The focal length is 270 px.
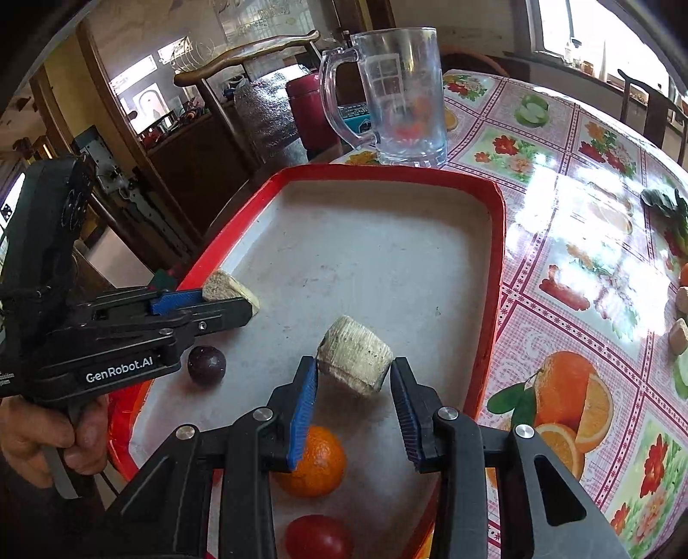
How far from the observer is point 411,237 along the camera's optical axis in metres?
0.186

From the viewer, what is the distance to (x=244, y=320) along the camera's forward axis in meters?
0.160

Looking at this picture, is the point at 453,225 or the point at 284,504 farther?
the point at 453,225

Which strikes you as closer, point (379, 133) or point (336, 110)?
point (336, 110)

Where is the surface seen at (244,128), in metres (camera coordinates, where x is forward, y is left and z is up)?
(0.512, 0.259, 0.408)

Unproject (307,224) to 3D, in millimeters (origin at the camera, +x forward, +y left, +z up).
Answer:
(221, 37, 62)

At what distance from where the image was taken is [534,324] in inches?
5.16

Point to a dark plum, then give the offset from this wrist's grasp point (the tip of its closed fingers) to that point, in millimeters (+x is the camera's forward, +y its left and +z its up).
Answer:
(207,366), offset (12, 89, -7)

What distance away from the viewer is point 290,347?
0.158 meters

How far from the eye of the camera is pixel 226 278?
0.517 ft

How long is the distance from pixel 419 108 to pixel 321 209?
13.5 cm

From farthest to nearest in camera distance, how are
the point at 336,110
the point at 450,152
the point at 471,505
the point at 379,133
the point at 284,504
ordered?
the point at 450,152 > the point at 379,133 > the point at 336,110 > the point at 284,504 > the point at 471,505

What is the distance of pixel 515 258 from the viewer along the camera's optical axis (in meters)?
0.160

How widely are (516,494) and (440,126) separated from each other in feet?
0.917

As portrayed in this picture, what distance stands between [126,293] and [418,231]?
0.703 ft

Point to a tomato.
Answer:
(318, 538)

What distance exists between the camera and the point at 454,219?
0.185 m

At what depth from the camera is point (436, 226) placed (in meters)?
0.187
